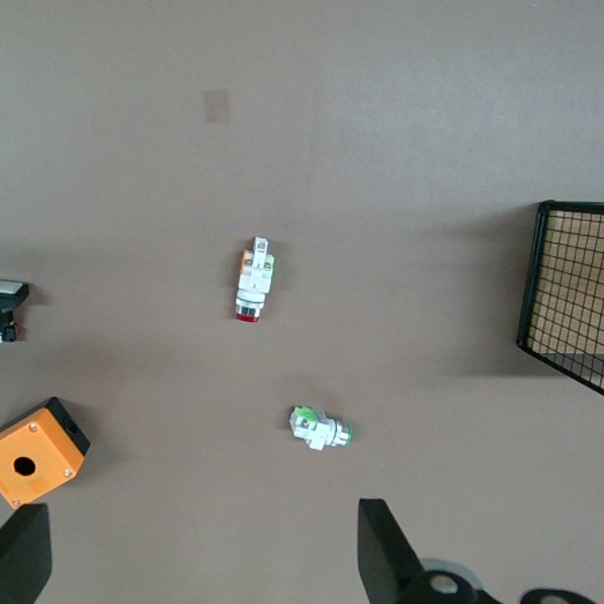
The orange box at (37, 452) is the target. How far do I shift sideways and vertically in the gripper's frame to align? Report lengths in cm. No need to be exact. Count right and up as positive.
(-19, -10)

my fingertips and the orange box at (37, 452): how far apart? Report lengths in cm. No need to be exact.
40

